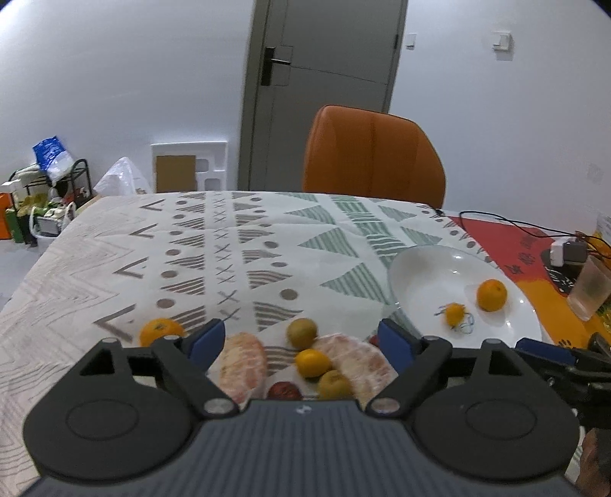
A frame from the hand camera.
farther from viewpoint the spot at (518,240) vs the spot at (367,68) = the spot at (367,68)
farther from viewpoint the spot at (151,87) vs the spot at (384,228) = the spot at (151,87)
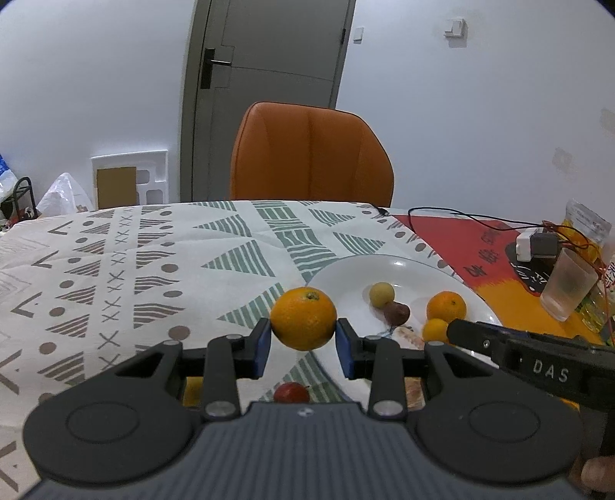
farther from viewpoint the spot at (200,276) vs the spot at (326,177) = the spot at (326,177)
farther from viewpoint the spot at (453,83) vs the spot at (411,455) = the spot at (453,83)
